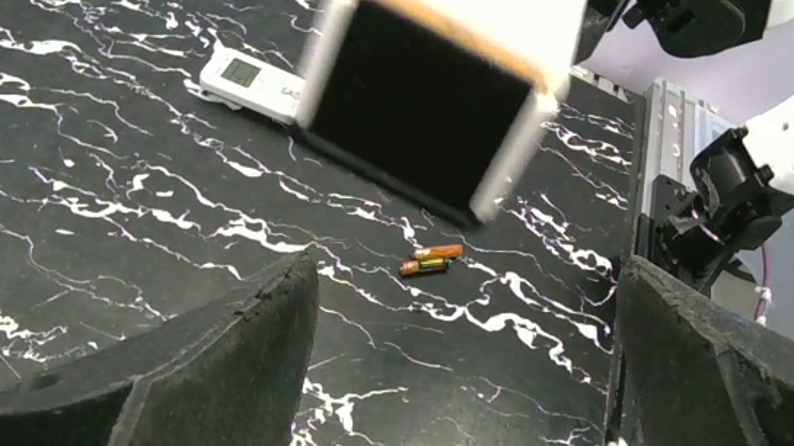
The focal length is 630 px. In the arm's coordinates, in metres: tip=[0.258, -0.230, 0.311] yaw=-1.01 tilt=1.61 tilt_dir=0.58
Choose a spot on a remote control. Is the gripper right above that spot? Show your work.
Remote control: at (251, 80)
Where the gripper would land: below the image
Offset right in the image ≈ -0.092 m
Offset up in the image ≈ 0.342 m
Image right, in the arm's axes = (cos(yaw), sin(yaw)) = (cos(-1.01), sin(-1.01)) = (0.532, -0.847)
Image up, in the arm's axes = (-sin(yaw), cos(yaw)) = (0.847, 0.532)
Move = offset right × image right + offset up × image up = -0.092 × (0.532, -0.847) + 0.342 × (0.847, 0.532) = (0.241, 0.260) m
New position = tip + move = (0.258, -0.230) + (0.241, 0.260) = (0.499, 0.030) m
Length of the move = √(0.241² + 0.260²) = 0.355 m
Lined up (within 0.02 m)? 0.355 ≥ 0.02, so no
